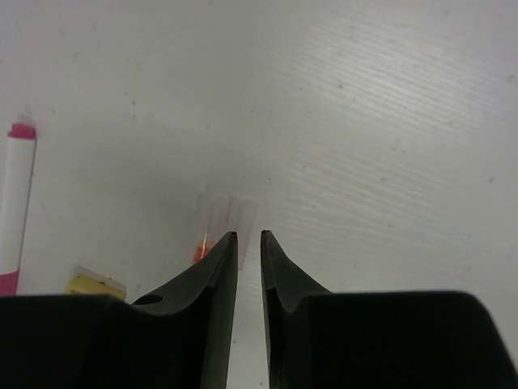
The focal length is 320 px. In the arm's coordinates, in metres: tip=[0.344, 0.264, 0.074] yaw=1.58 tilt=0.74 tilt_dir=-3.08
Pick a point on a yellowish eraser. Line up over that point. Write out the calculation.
Yellowish eraser: at (82, 285)
Where the gripper would land: (255, 220)
Offset right in the picture ~ -0.105 m
Offset up in the picture ~ -0.037 m
Picture right, in the arm's axes = (cos(yaw), sin(yaw)) = (cos(1.58), sin(1.58)) = (-0.009, 1.000)
Picture up, in the arm's axes = (-sin(yaw), cos(yaw)) = (-1.000, -0.009)
Move = offset right * picture right + offset up * picture up = -0.105 * (-0.009, 1.000) + (-0.037) * (-1.000, -0.009) = (0.038, -0.105) m
Target = tip + move = (0.344, 0.264) + (0.038, -0.105) = (0.382, 0.159) m
Distance to move = sqrt(0.038**2 + (-0.105)**2) = 0.112 m
Lined up before moving (within 0.02 m)? 0.112 >= 0.02, so no
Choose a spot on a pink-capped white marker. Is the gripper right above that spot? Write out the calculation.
Pink-capped white marker: at (22, 135)
Where the gripper would land: (255, 220)
Offset right in the picture ~ -0.130 m
Offset up in the picture ~ 0.052 m
Picture right, in the arm's axes = (cos(yaw), sin(yaw)) = (cos(1.58), sin(1.58)) = (-0.009, 1.000)
Picture up, in the arm's axes = (-sin(yaw), cos(yaw)) = (-1.000, -0.009)
Move = offset right * picture right + offset up * picture up = -0.130 * (-0.009, 1.000) + 0.052 * (-1.000, -0.009) = (-0.051, -0.130) m
Target = tip + move = (0.344, 0.264) + (-0.051, -0.130) = (0.293, 0.134) m
Distance to move = sqrt((-0.051)**2 + (-0.130)**2) = 0.140 m
Lined up (within 0.02 m)? 0.140 >= 0.02, so no
